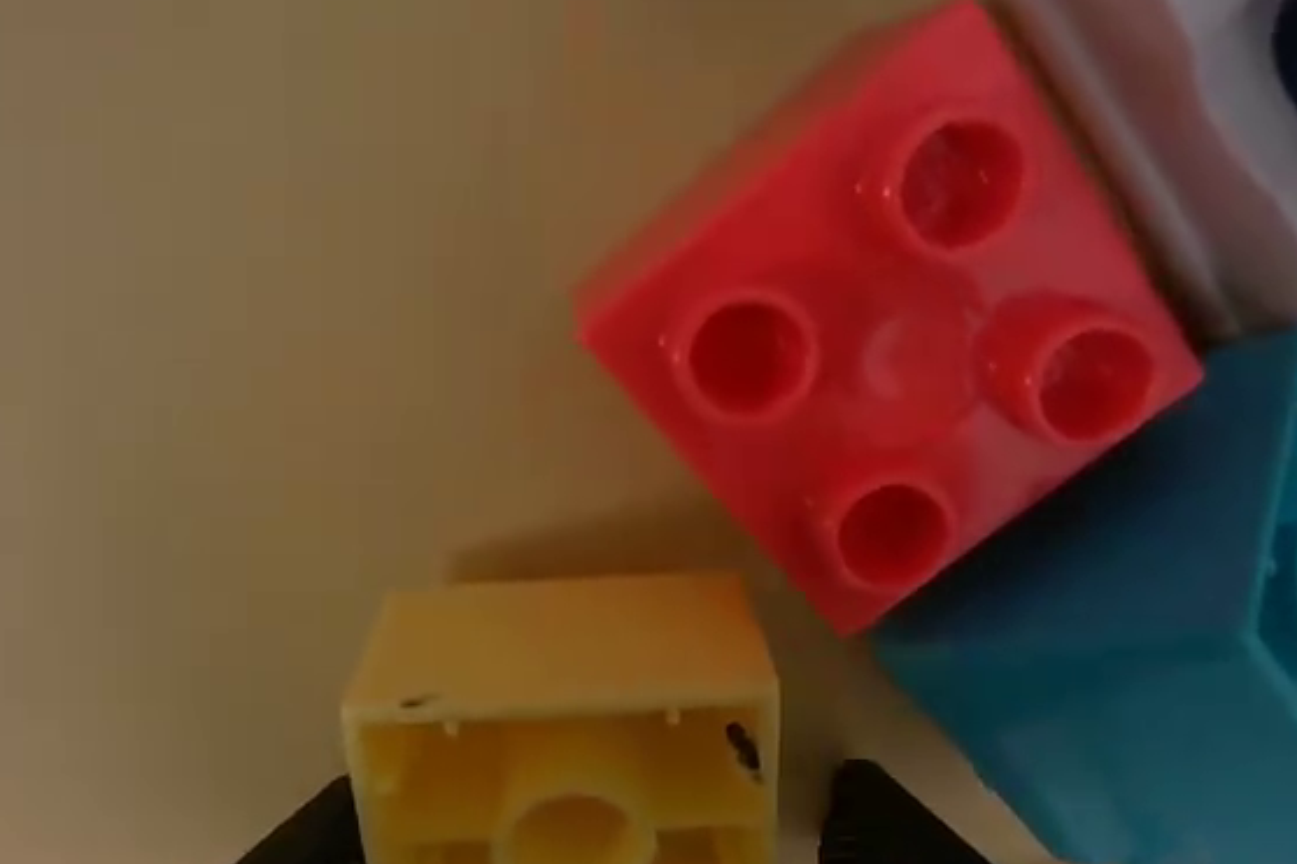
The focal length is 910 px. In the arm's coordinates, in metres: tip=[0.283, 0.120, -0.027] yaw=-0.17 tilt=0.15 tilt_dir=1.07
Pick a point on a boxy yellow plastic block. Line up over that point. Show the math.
Boxy yellow plastic block: at (562, 639)
Where the gripper would land: (606, 818)
Gap right in the picture ~ -0.005 m
Gap up in the picture ~ 0.028 m
Picture right, in the arm's axes = (cos(yaw), sin(yaw)) = (cos(-0.17), sin(-0.17)) = (0.986, -0.169)
Picture up, in the arm's axes = (-sin(yaw), cos(yaw)) = (0.169, 0.986)
Move = gap right * picture right + gap up * picture up = -0.005 * (0.986, -0.169) + 0.028 * (0.169, 0.986) = (0.000, 0.028) m
Target = tip + move = (0.283, 0.120) + (0.000, 0.028) = (0.283, 0.148) m
Length of the move = sqrt(0.000**2 + 0.028**2) = 0.028 m
Lined up already (within 0.02 m)? 0.028 >= 0.02, so no
